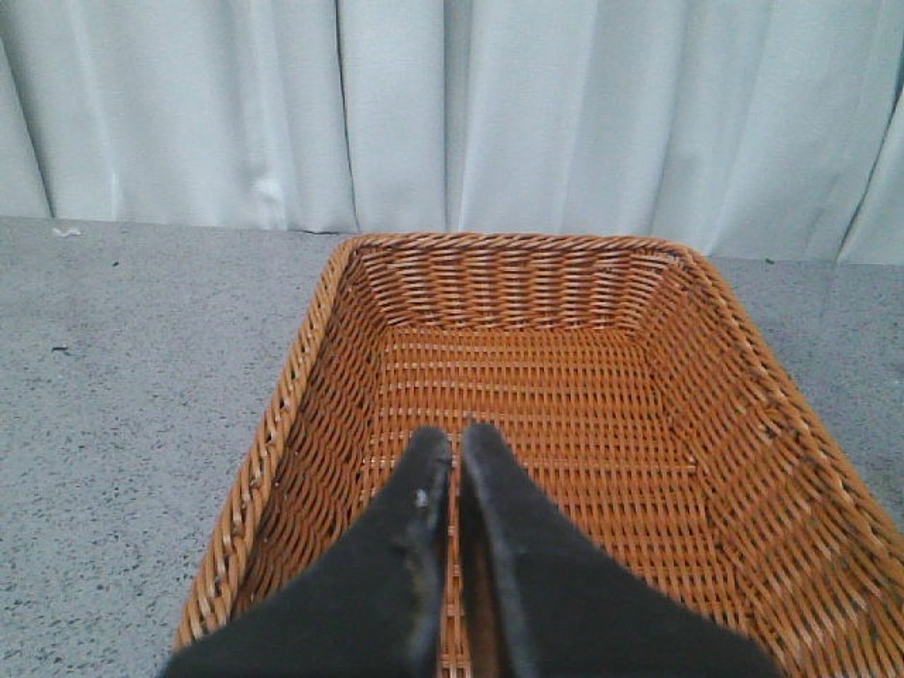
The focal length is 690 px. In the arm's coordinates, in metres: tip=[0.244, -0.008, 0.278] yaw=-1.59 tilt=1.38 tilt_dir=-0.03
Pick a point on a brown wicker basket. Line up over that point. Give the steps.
Brown wicker basket: at (632, 384)
Where the gripper would land: below the image
Gap right in the image ≈ 0.121 m
Gap up in the image ≈ 0.248 m
Image right, in the arm's axes = (cos(yaw), sin(yaw)) = (cos(-1.59), sin(-1.59)) = (-0.019, -1.000)
Image up, in the arm's axes = (-sin(yaw), cos(yaw)) = (1.000, -0.019)
Move = gap right * image right + gap up * image up = 0.121 * (-0.019, -1.000) + 0.248 * (1.000, -0.019) = (0.246, -0.126) m
Target = tip + move = (0.244, -0.008) + (0.246, -0.126) = (0.490, -0.134) m
Distance to move = sqrt(0.246^2 + (-0.126)^2) = 0.276 m
Lined up already (within 0.02 m)? 0.276 >= 0.02, so no
